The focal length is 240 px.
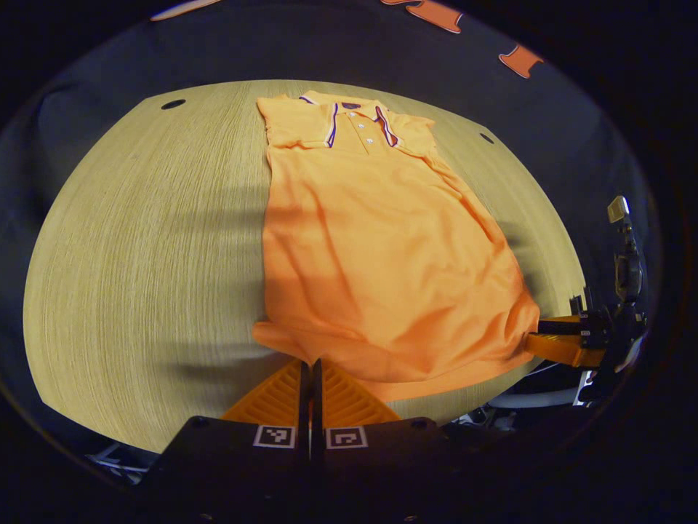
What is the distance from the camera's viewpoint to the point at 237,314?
0.531ft

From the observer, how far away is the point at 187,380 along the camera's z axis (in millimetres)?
125

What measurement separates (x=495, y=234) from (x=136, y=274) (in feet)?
1.384

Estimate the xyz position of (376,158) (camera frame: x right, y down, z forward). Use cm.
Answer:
(4.2, -16.0, 28.9)

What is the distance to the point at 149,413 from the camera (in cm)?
9.5

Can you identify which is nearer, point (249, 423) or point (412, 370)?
point (249, 423)

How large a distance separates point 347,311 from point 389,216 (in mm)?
122

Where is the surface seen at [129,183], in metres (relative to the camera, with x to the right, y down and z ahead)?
(-0.269, -0.119, 0.178)

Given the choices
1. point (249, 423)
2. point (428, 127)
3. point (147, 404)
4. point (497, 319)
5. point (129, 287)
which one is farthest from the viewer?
point (428, 127)

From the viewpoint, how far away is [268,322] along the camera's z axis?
16.4cm

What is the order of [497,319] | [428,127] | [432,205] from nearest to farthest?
[497,319], [432,205], [428,127]

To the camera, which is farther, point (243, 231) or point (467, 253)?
point (467, 253)

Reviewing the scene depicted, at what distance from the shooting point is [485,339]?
0.654 feet

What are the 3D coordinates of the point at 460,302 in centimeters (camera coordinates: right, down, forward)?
(11.7, 4.5, 21.7)

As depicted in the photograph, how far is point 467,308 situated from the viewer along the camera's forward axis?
8.49 inches

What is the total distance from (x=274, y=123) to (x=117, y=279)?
309 mm

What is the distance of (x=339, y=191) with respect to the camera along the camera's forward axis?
0.238 metres

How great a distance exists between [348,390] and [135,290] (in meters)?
0.197

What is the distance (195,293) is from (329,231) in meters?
0.135

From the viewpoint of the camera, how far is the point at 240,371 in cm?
14.2

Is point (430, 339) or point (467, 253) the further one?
point (467, 253)

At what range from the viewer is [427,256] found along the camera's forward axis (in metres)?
0.232

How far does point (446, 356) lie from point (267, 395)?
15.8cm
